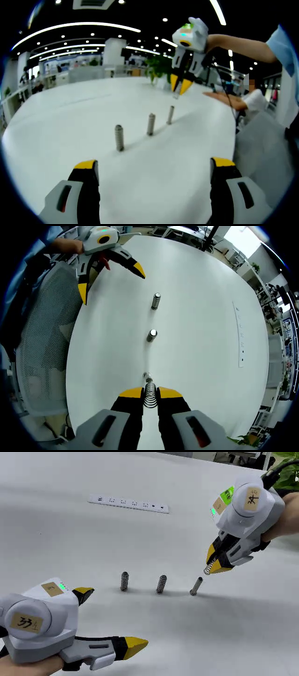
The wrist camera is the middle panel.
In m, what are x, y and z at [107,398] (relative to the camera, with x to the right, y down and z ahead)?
(-0.106, 0.138, 0.193)

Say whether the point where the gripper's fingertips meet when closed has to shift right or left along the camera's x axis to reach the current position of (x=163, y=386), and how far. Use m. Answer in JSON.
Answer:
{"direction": "right", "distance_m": 0.025}

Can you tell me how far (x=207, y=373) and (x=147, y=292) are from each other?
0.29 meters

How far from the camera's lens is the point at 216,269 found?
354 mm

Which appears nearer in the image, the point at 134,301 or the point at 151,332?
the point at 151,332

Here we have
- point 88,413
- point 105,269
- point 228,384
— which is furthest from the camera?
point 105,269

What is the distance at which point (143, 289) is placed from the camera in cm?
25.7

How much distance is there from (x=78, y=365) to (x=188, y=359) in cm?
28.1

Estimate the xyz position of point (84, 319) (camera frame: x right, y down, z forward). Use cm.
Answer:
(-18.3, -6.1, 22.0)

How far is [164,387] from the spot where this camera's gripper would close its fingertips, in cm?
10.5

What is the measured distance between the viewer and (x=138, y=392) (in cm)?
8.9

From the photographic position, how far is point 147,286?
261 millimetres

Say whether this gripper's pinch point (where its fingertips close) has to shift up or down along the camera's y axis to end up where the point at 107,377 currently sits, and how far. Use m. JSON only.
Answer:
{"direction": "down", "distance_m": 0.022}

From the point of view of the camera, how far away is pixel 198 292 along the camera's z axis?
0.926 ft

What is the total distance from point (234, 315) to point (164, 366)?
1.202ft

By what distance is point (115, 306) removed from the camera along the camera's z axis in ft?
0.78

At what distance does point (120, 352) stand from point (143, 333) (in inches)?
2.83

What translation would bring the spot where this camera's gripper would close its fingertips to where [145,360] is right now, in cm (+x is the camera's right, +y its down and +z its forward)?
(-1.8, -1.8, 9.6)

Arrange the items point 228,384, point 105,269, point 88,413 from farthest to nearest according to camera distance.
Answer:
point 105,269, point 228,384, point 88,413

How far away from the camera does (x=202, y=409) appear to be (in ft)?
0.70

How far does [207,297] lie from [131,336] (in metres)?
0.29

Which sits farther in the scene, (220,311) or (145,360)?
(220,311)

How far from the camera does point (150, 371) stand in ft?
0.72

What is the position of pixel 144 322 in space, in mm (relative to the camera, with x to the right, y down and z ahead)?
(-16, -46, 238)

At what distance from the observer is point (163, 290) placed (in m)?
0.27

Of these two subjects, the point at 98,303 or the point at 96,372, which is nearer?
the point at 96,372

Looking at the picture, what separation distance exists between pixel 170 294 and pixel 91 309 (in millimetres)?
231
